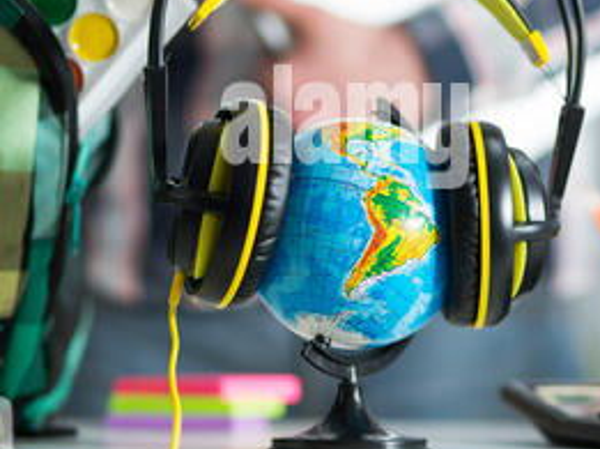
[request] Could you check which is nearer to the camera, the headphone ear cup located at (249, 208) or pixel (387, 61)?
[reply] The headphone ear cup located at (249, 208)
[request] the camera and pixel (260, 346) more than 70 centimeters apart? Write 1 for yes and 0 for no.
[reply] 1
[request] Checking: how far is the headphones located at (260, 183) from the globe located at (359, 238)?
[reply] 5.1 centimeters
[request] Does the gap between the lens and pixel (281, 74) exceed 170 centimeters? Write 1 for yes and 0 for no.
[reply] 0
[request] Please tell me the depth of the headphones located at (260, 183) as seen from the camera.
[reply] 72.6 centimeters
